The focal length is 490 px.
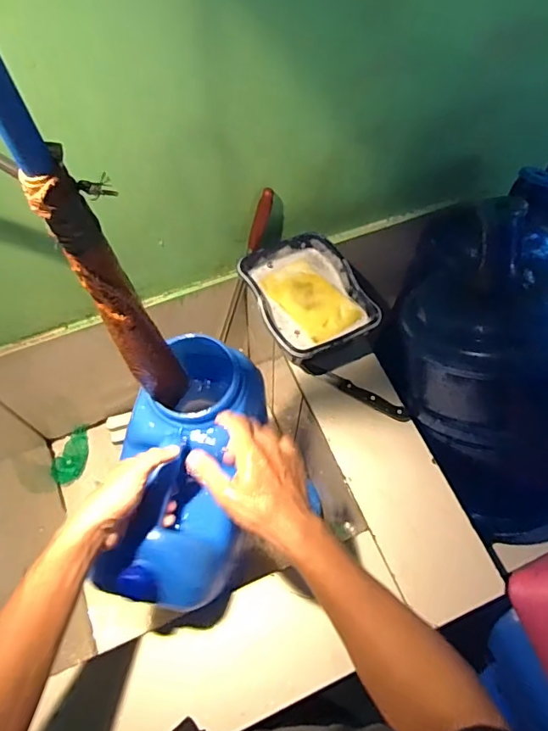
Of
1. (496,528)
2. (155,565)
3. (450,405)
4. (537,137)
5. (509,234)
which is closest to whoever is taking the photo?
(155,565)

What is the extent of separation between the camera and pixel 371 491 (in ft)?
2.281

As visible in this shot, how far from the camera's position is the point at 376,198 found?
873 millimetres

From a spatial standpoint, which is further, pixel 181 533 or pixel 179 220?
pixel 179 220

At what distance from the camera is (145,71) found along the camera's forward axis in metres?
0.535

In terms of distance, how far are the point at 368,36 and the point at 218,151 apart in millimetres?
228

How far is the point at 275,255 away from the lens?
2.645ft

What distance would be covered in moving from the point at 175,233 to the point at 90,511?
44.1 centimetres

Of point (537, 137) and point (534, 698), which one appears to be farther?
point (537, 137)

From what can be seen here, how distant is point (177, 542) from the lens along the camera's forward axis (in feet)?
1.854

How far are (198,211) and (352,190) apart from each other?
0.882 ft

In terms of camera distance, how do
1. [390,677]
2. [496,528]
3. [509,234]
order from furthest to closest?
[496,528]
[509,234]
[390,677]

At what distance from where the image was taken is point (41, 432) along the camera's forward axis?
1.058 metres

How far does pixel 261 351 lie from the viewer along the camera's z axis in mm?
1113

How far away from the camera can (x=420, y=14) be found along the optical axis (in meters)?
0.611

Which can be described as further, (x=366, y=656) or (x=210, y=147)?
(x=210, y=147)

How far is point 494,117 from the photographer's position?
824 millimetres

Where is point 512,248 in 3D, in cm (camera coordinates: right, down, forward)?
(29.8, -14.6, 61.3)

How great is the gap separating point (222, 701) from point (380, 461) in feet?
1.184

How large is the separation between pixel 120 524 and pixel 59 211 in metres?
0.312

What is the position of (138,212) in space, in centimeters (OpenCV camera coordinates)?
(-18.8, -21.3, 68.3)

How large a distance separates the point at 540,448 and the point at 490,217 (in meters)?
0.337

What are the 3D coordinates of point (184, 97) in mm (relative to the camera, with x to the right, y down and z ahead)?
(-104, -313, 573)
